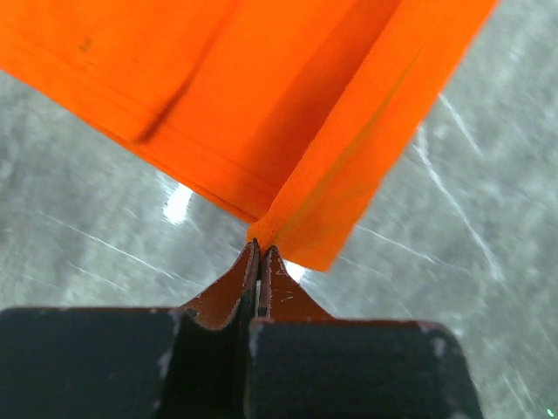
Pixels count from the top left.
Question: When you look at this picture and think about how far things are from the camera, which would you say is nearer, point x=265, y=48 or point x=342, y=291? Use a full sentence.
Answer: When point x=265, y=48 and point x=342, y=291 are compared by distance to the camera, the closer is point x=265, y=48.

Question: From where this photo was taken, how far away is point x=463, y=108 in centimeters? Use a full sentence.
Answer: The depth of point x=463, y=108 is 20.3 cm.

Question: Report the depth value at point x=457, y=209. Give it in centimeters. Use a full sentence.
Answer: The camera's distance to point x=457, y=209 comes out to 21.8 cm.

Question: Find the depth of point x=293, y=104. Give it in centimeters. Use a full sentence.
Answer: The camera is separated from point x=293, y=104 by 19.3 cm.

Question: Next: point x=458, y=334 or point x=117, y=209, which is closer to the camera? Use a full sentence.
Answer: Of point x=458, y=334 and point x=117, y=209, the camera is closer to point x=117, y=209.

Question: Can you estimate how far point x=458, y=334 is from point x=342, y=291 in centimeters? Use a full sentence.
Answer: The Euclidean distance from point x=342, y=291 to point x=458, y=334 measures 9.2 cm.

